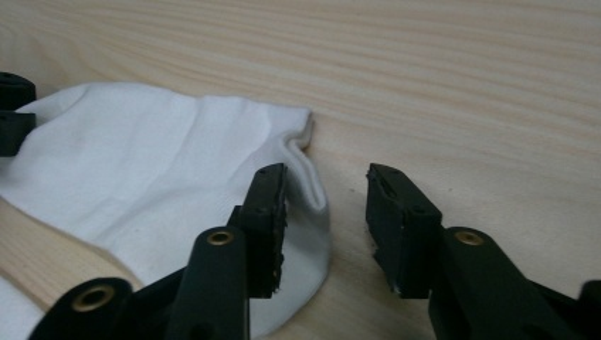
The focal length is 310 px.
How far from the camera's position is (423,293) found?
7.3 centimetres

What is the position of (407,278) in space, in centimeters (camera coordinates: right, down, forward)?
(2.5, 2.6, 7.2)

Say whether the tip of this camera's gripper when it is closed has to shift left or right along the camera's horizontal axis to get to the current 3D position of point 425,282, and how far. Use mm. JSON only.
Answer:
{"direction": "right", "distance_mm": 21}

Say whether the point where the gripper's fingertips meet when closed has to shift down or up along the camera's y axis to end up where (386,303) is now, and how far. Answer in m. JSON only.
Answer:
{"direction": "down", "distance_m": 0.037}

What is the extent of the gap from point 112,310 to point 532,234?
0.385 feet

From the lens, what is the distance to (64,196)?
134 mm

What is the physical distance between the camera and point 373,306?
100mm

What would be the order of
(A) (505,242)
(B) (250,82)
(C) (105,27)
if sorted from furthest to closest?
(C) (105,27)
(B) (250,82)
(A) (505,242)

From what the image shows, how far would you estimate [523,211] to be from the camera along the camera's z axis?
4.05 inches

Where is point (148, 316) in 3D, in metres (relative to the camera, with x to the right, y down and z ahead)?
(-0.029, 0.028, 0.058)

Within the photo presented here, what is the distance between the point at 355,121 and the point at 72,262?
134 millimetres

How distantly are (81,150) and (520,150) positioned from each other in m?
0.186

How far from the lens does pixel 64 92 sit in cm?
16.4

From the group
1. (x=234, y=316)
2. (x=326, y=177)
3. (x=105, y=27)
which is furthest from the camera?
(x=105, y=27)

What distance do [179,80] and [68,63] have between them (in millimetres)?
88

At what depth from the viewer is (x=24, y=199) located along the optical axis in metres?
0.140

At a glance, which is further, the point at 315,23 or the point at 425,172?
the point at 315,23

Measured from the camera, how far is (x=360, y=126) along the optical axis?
0.426 ft

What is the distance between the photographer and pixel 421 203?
0.073m

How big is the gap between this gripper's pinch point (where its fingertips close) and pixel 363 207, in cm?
1.7

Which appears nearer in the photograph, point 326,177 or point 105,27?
point 326,177

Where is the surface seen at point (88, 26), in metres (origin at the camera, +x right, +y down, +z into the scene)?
(-0.143, -0.097, 0.207)

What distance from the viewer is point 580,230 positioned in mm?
97

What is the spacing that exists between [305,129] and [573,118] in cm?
10.0

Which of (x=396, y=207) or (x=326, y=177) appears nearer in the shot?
(x=396, y=207)

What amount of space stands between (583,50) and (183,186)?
0.554 ft

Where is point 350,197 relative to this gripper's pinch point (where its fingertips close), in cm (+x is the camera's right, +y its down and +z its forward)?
(1.0, 0.4, 0.5)
